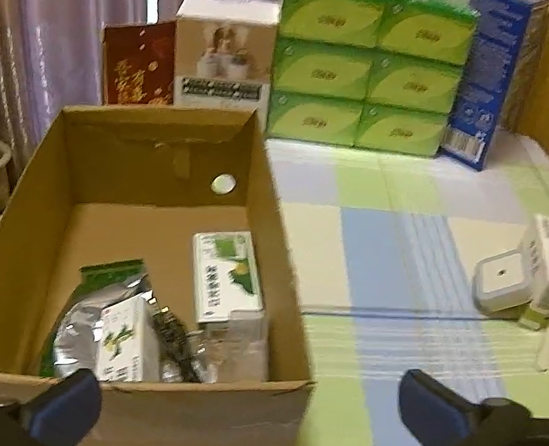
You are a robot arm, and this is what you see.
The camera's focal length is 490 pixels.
the slim upright white box seen at x=546, y=268 camera range (millimetres) ... 458
sensor-to-small white-and-green carton seen at x=129, y=347 distance (millimetres) ... 343
line length the slim upright white box seen at x=546, y=268 to the table seen at x=392, y=259 (millimetres) ... 177
depth order the crumpled silver foil pouch seen at x=83, y=324 vs the green label seen at x=229, y=285 - farther ... green label
range offset the dark red card seen at x=139, y=62 behind the surface at x=124, y=346 (millimetres) ... 277
front-most of the table seen at x=392, y=259, the open cardboard box seen at x=129, y=416 ... open cardboard box
front-most of the thin white stick seen at x=544, y=349, the tall blue carton seen at x=497, y=75 ... thin white stick
